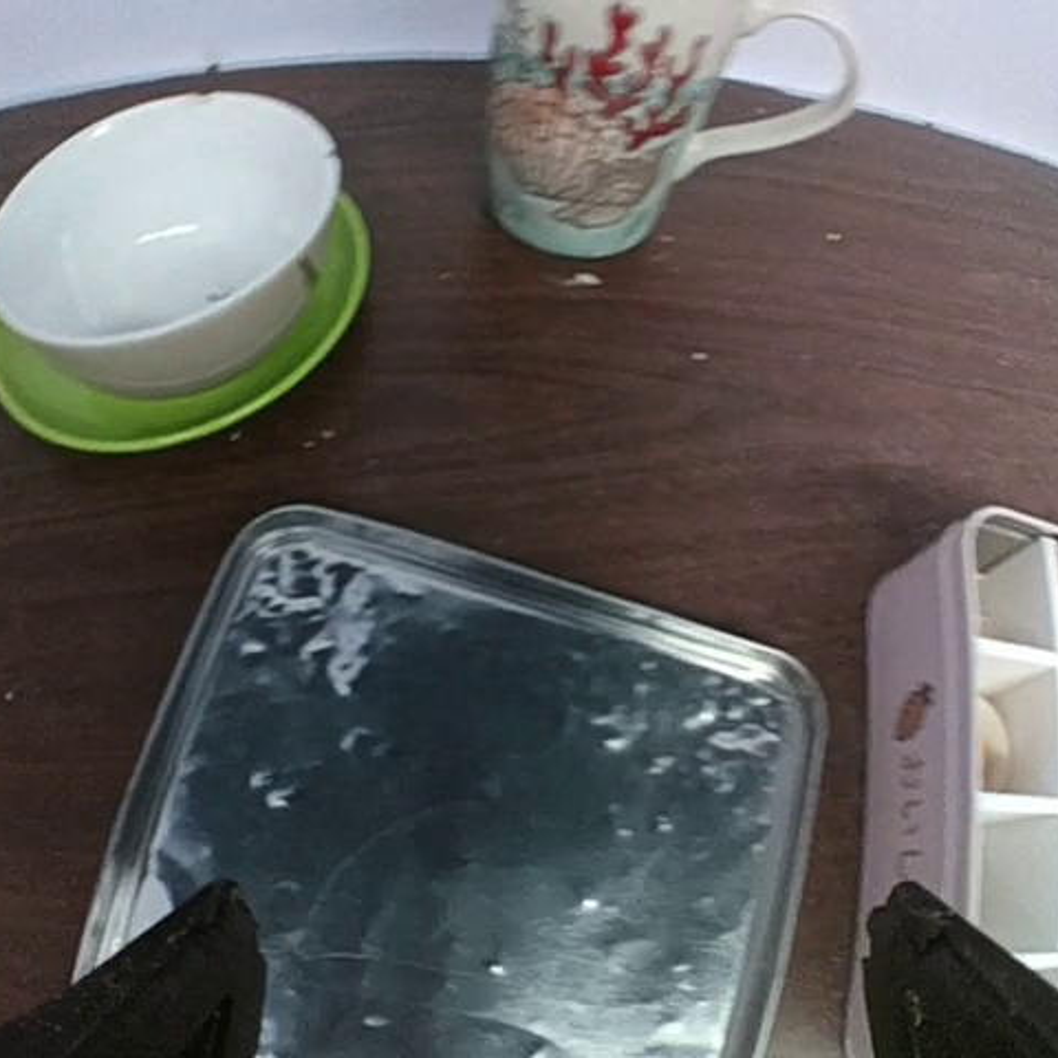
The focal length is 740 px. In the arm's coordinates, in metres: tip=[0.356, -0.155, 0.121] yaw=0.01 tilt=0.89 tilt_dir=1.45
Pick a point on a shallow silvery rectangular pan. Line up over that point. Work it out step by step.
Shallow silvery rectangular pan: at (497, 752)
Spot straight below the gripper: (499, 909)
Gap right in the image ≈ -0.003 m
Gap up in the image ≈ 0.045 m
Image right, in the arm's axes = (cos(yaw), sin(yaw)) = (cos(0.01), sin(0.01)) = (1.000, 0.010)
Image up, in the arm's axes = (-sin(yaw), cos(yaw)) = (-0.010, 1.000)
Move = gap right * image right + gap up * image up = -0.003 * (1.000, 0.010) + 0.045 * (-0.010, 1.000) = (-0.003, 0.045) m
Target = tip + move = (0.356, -0.155) + (-0.003, 0.045) = (0.353, -0.110) m
Distance to move = sqrt((-0.003)^2 + 0.045^2) = 0.045 m
Lined up before moving (within 0.02 m)? 0.045 >= 0.02, so no
